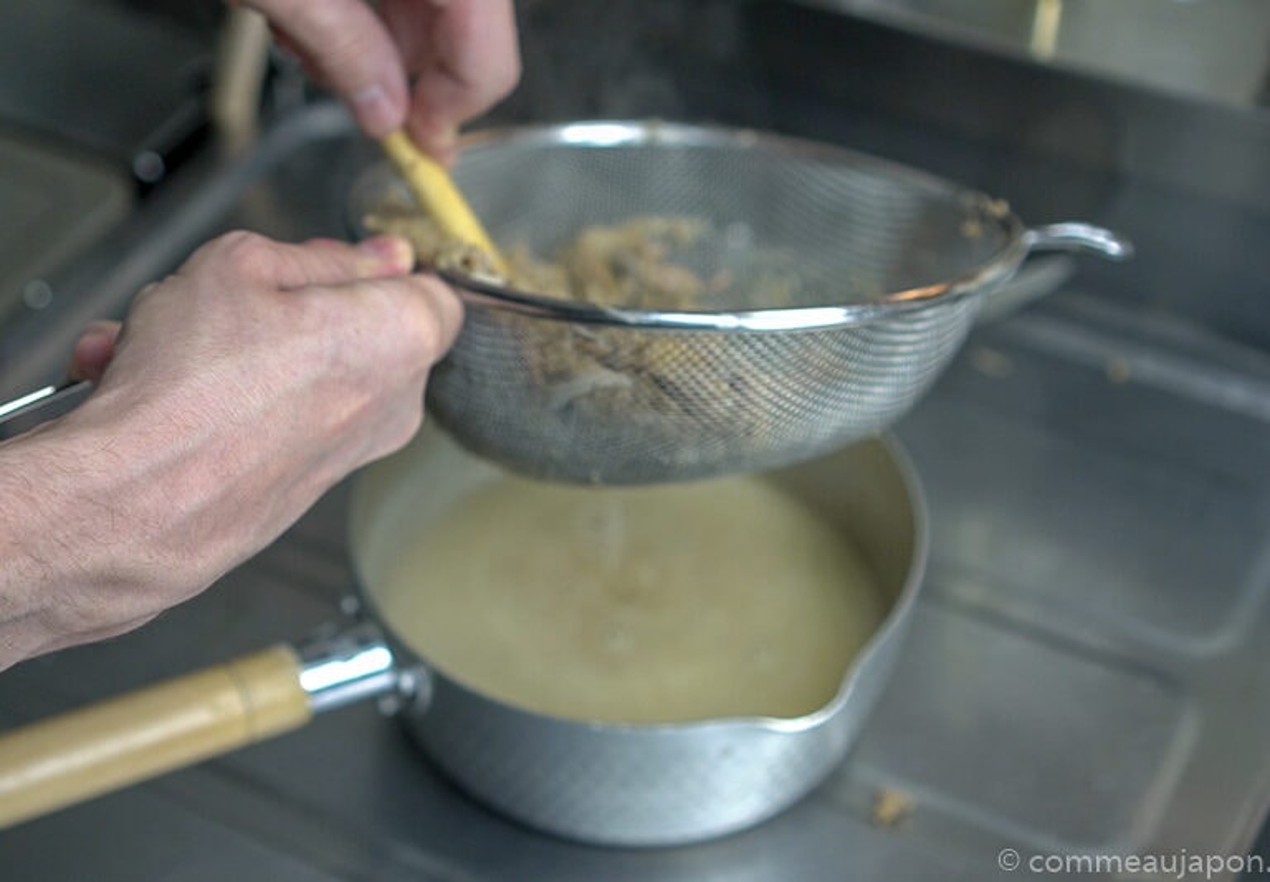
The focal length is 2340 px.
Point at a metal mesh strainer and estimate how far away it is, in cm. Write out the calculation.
Position in the image: (749, 341)
Edges: (465, 328), (1126, 249)
Span in pixels = sqrt((1126 - 465)^2 + (328 - 249)^2) = 666 px
Physical span: about 22.5 cm
Depth = focal length * physical span / span in pixels = 2340 * 22.5 / 666 = 79.1 cm
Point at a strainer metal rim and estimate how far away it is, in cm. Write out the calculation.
Position in the image: (740, 318)
Edges: (437, 273), (1022, 254)
Span in pixels = sqrt((1022 - 437)^2 + (273 - 254)^2) = 585 px
Physical span: about 18.7 cm
Depth = focal length * physical span / span in pixels = 2340 * 18.7 / 585 = 74.8 cm
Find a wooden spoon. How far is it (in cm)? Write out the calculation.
Position in the image: (440, 196)
Edges: (389, 134), (506, 273)
Span in pixels = sqrt((506 - 389)^2 + (273 - 134)^2) = 182 px
Physical span: about 6.1 cm
Depth = focal length * physical span / span in pixels = 2340 * 6.1 / 182 = 78.4 cm
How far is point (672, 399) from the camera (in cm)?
75.6
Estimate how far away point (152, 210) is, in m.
1.019
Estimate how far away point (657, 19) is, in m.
0.994
